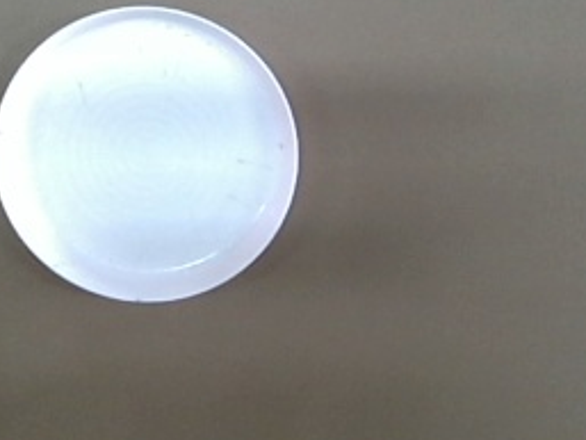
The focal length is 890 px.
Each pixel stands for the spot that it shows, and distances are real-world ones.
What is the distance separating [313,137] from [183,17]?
0.111 meters

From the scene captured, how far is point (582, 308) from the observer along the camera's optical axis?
610mm

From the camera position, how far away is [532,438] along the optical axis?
0.635 m

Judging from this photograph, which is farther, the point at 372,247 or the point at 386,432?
the point at 386,432

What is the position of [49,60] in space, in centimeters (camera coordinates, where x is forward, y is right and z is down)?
(51.7, -14.7, -9.6)

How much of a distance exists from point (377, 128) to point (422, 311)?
0.422ft

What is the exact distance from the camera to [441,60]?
550 mm

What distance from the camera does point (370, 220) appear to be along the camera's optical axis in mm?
576

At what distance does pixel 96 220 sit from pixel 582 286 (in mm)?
323

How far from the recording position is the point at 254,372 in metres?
0.600

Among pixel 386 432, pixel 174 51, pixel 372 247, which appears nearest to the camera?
pixel 174 51

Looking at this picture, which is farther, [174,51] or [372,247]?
[372,247]

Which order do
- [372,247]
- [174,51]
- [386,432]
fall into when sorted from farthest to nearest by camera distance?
[386,432] > [372,247] > [174,51]

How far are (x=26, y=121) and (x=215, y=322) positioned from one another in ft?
0.588

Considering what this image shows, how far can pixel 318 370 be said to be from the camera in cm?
60.4

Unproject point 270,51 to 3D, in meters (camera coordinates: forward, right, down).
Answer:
(0.538, -0.015, -0.104)

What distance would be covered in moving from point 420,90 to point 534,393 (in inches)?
9.02

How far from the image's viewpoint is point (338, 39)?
0.540 meters

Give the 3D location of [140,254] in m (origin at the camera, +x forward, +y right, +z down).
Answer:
(0.562, -0.099, 0.022)

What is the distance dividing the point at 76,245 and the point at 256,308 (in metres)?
0.125

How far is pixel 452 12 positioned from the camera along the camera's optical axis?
54.2 cm

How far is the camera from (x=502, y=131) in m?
0.568
